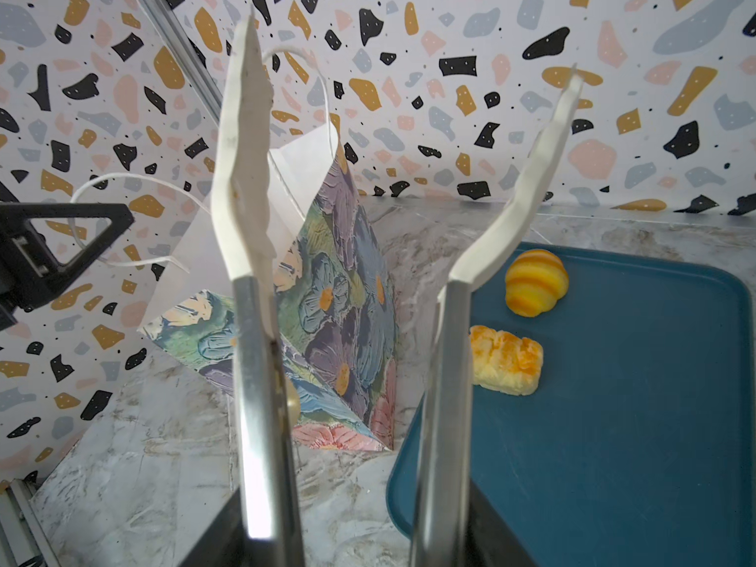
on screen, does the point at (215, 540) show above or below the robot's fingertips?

Below.

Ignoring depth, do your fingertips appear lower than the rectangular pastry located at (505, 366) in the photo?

Yes.

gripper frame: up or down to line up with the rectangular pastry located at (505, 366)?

Down.

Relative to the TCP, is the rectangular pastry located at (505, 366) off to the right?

Yes.

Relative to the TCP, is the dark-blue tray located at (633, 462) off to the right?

Yes.

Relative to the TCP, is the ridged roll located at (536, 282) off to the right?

Yes.

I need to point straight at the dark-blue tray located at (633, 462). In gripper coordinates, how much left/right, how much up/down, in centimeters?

Right by 25.3 centimeters; down by 17.4 centimeters.

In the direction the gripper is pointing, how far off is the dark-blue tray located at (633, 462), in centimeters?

13.9 centimeters.

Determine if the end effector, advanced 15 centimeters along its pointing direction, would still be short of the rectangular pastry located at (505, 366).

Yes.

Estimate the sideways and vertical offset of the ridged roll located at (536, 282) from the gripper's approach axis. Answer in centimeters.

Right by 21.8 centimeters; down by 7.9 centimeters.

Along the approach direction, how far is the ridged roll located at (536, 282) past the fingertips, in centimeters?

29.6 centimeters.

